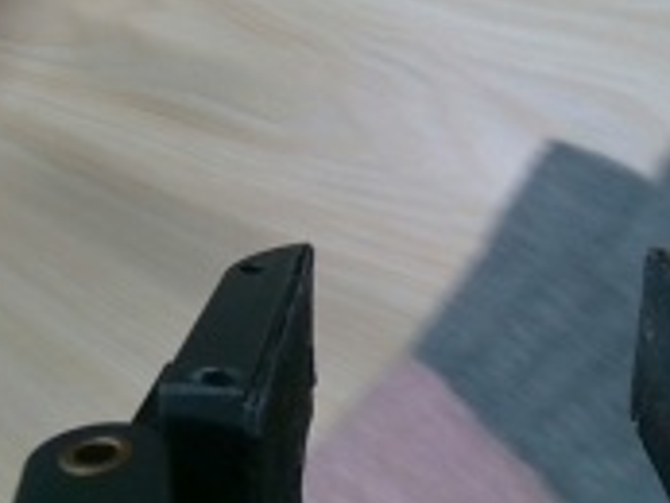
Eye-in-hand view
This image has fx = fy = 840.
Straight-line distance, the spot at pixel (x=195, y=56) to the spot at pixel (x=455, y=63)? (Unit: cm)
10.2 centimetres

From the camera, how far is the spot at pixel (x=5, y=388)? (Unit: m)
0.282 metres

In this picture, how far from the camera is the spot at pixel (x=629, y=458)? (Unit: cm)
16.6 centimetres

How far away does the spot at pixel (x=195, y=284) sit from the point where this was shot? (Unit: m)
0.258 metres

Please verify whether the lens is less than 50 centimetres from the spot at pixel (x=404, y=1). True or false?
true

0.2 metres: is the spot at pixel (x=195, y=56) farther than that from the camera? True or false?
true

